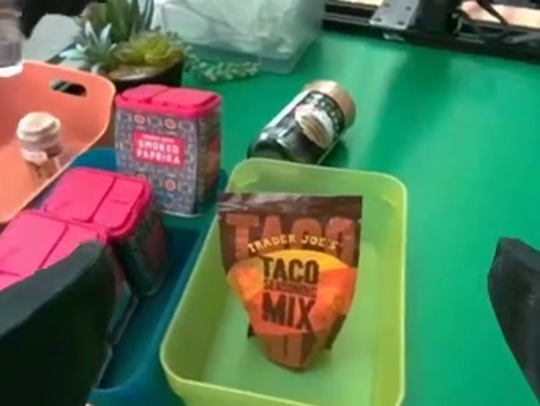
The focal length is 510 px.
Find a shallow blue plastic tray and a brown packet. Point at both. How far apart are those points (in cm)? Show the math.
Shallow blue plastic tray: pixel (131, 397), depth ~ 26.4 cm
Brown packet: pixel (289, 231), depth ~ 28.0 cm
Difference in the image plane ~ 11.8 cm
Depth difference = 28.0 - 26.4 = 1.6 cm
Distance = sqrt(difference in the image plane**2 + depth difference**2) = sqrt(11.8**2 + 1.6**2) = 11.9 cm
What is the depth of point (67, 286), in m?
0.082
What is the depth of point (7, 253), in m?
0.295
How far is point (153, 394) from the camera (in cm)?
28.2
